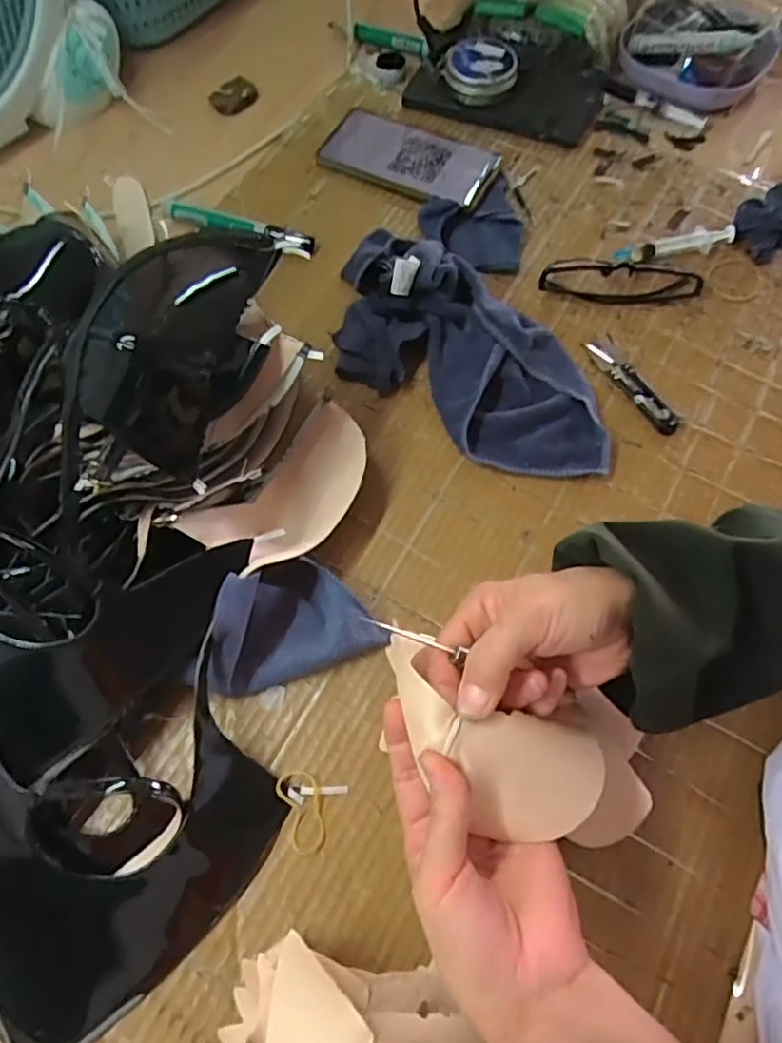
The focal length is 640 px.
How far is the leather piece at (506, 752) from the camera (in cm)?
30.7
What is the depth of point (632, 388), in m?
0.502
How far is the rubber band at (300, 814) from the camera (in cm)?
38.7
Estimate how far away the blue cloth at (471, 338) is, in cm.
50.6
